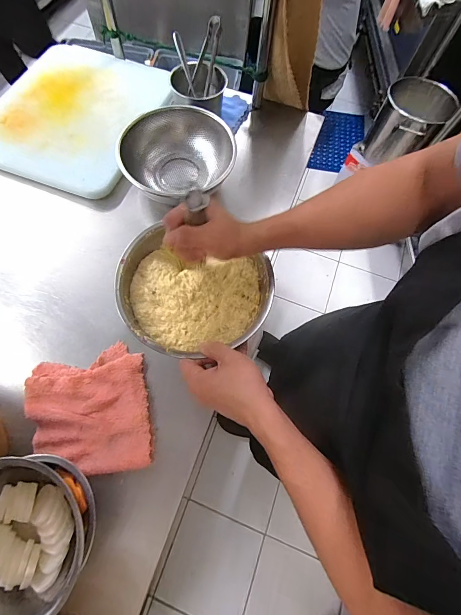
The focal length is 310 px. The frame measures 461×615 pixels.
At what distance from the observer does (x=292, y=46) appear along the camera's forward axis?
1.938 feet

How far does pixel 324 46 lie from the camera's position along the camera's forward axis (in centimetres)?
123.0

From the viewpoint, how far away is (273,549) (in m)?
1.24

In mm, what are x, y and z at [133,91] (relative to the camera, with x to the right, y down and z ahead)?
(-230, -508, 678)

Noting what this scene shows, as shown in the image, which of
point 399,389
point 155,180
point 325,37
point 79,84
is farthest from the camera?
point 325,37

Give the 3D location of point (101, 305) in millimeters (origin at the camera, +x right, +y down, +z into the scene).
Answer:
(-227, -5, 524)

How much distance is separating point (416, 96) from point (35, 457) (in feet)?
5.35

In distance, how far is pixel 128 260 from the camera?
44.3 centimetres

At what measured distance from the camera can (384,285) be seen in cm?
139.2

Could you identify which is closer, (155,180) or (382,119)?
(155,180)

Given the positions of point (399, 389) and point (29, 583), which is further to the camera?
point (29, 583)

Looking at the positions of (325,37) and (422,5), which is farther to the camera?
(325,37)

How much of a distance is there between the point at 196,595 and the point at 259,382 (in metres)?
1.22

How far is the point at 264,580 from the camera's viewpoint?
118.2 cm

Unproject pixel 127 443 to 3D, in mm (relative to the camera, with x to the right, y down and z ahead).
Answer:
(-151, 194, 449)

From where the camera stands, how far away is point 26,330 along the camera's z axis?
1.730ft

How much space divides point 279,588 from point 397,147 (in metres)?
1.72

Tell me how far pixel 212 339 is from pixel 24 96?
70.7 cm

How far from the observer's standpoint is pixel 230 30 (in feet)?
3.79

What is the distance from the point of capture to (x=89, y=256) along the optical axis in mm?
560

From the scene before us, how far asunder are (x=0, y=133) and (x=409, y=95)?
141.2 cm

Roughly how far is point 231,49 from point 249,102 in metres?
0.78

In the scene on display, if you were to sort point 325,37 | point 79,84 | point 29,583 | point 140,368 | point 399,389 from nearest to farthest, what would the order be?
point 399,389 < point 29,583 < point 140,368 < point 79,84 < point 325,37
